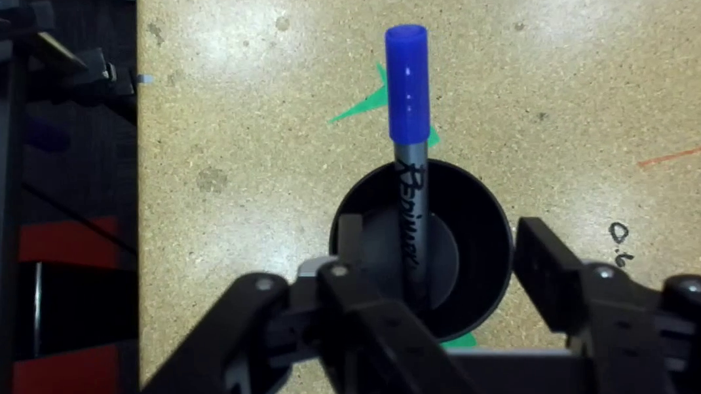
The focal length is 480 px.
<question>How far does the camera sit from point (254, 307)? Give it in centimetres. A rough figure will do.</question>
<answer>Roughly 11 centimetres.</answer>
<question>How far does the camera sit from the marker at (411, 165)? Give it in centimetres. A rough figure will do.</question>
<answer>Roughly 18 centimetres.</answer>
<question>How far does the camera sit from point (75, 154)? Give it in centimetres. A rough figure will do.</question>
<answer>Roughly 107 centimetres.</answer>
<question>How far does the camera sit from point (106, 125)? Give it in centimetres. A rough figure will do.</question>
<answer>Roughly 109 centimetres.</answer>
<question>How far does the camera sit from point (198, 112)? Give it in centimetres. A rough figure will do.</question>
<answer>Roughly 33 centimetres.</answer>
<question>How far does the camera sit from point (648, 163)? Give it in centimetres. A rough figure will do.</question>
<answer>Roughly 33 centimetres.</answer>
